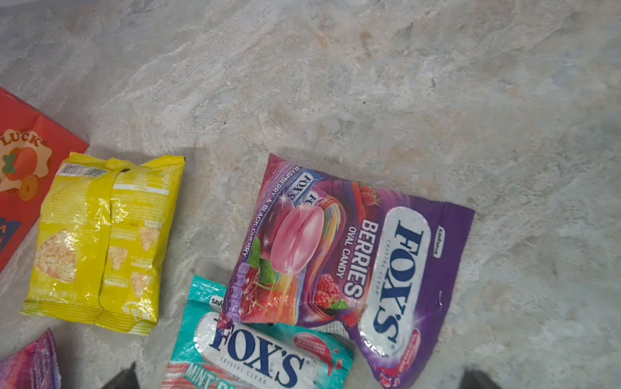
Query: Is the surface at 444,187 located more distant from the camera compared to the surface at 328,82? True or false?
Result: false
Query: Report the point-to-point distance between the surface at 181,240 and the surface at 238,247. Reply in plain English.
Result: Going straight from the surface at 181,240 to the surface at 238,247 covers 56 mm.
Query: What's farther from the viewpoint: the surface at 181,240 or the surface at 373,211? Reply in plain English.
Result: In this photo, of the surface at 181,240 and the surface at 373,211, the more distant one is the surface at 181,240.
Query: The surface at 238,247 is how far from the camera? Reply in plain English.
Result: In this image, the depth of the surface at 238,247 is roughly 279 mm.
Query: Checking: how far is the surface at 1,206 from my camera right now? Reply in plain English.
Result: In camera coordinates, the surface at 1,206 has a depth of 295 mm.
